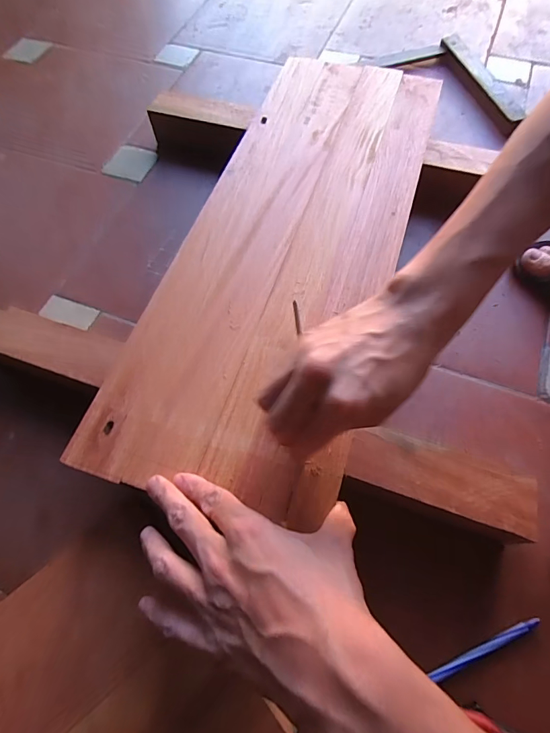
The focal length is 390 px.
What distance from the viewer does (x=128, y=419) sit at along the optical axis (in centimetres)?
32.7

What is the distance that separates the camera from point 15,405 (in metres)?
0.440

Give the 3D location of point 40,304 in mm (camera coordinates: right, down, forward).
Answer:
(-309, -81, 518)

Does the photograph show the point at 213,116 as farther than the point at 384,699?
Yes

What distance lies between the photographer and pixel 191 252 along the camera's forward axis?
406mm

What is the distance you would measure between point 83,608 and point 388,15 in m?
1.105

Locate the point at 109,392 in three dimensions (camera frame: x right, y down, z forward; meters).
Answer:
(-0.143, 0.022, 0.339)

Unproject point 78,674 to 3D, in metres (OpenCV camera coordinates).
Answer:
(-0.147, 0.229, 0.293)

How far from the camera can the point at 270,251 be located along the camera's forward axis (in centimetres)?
40.4

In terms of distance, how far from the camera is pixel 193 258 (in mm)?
402

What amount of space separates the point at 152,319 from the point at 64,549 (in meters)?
0.214

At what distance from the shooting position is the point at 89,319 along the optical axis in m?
0.505

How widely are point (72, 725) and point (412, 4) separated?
1.210m

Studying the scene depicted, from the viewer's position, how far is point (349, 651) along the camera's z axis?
18.1 centimetres

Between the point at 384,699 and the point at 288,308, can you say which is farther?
the point at 288,308

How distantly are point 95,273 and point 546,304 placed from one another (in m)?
0.581

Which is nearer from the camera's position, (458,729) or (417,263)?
(458,729)

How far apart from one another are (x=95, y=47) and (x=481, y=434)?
97.3 cm

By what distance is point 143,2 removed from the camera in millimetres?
859

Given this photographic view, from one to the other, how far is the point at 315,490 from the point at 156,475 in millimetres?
121

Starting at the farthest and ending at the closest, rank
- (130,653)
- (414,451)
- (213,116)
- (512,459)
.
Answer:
(213,116)
(512,459)
(414,451)
(130,653)

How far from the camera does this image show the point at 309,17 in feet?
2.626

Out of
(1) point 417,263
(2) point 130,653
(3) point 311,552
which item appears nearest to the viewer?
(3) point 311,552
